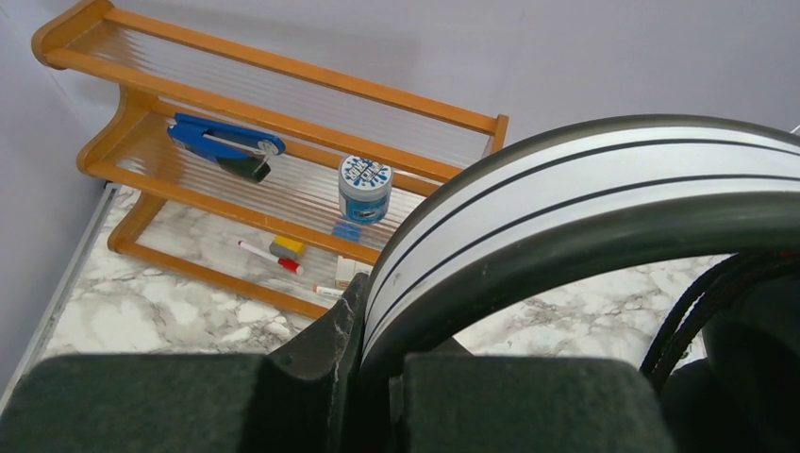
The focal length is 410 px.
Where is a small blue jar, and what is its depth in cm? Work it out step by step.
Position in the image: (365, 175)
Edges: (339, 187), (389, 194)
Size in the image = √((389 − 339)² + (194 − 187)²) = 50 px
Real size ≈ 6.0 cm
Depth = focal length × real size / size in the image = 410 × 6.0 / 50 = 49.2 cm
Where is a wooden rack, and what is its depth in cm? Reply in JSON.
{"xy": [104, 41], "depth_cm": 45.6}
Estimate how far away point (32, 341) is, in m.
0.555
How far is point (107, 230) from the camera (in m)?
0.643
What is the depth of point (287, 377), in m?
0.038
